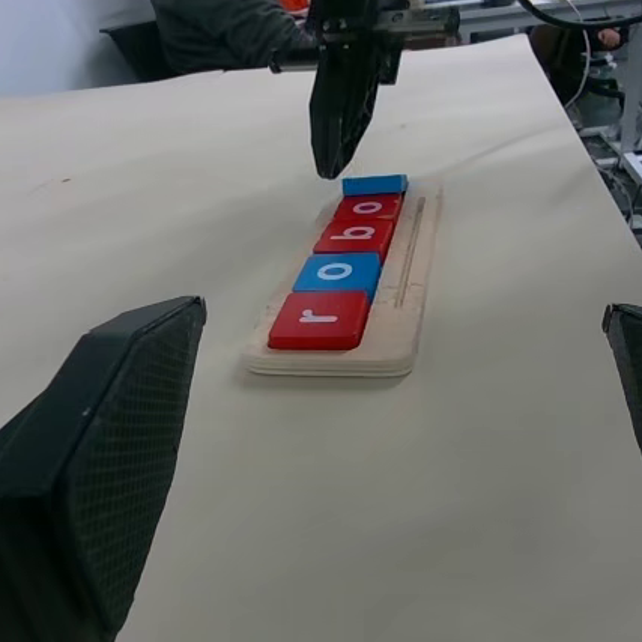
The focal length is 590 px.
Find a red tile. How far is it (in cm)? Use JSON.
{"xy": [314, 319], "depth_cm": 20.0}
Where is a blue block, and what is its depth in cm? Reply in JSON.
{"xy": [328, 272], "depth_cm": 22.7}
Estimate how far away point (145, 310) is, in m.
0.09
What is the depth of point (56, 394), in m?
0.06
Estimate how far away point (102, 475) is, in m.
0.06
